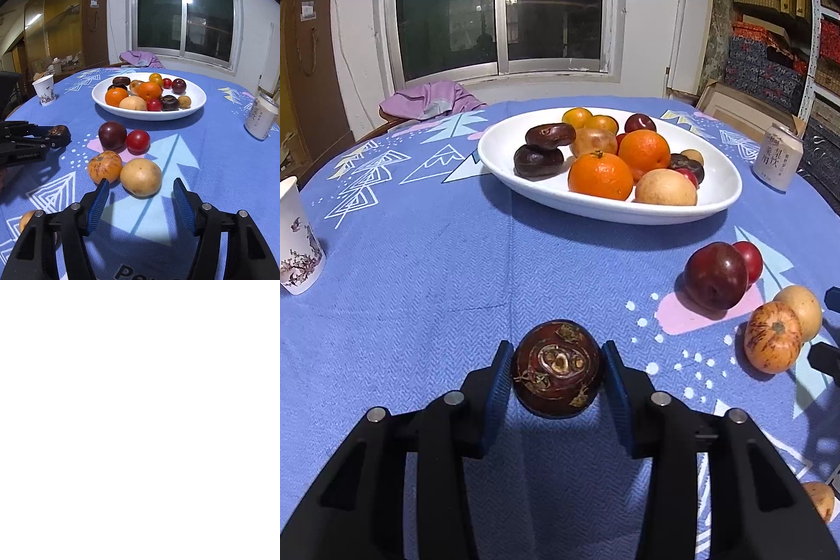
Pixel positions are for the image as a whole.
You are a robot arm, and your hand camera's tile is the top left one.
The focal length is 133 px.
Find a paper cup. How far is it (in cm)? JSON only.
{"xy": [44, 90], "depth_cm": 28.5}
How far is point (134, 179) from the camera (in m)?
0.126
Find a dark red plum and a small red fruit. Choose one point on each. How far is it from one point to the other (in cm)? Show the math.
Dark red plum: pixel (112, 135), depth ≈ 16.5 cm
Small red fruit: pixel (138, 140), depth ≈ 16.9 cm
Difference across the image ≈ 3.2 cm
Depth difference = 16.9 − 16.5 = 0.4 cm
Straight-line distance = √(difference across the image² + depth difference²) = √(3.2² + 0.4²) = 3.2 cm
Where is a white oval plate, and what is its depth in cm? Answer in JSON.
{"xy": [197, 107], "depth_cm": 20.6}
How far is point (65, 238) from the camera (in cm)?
4.4
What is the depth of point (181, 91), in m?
0.302
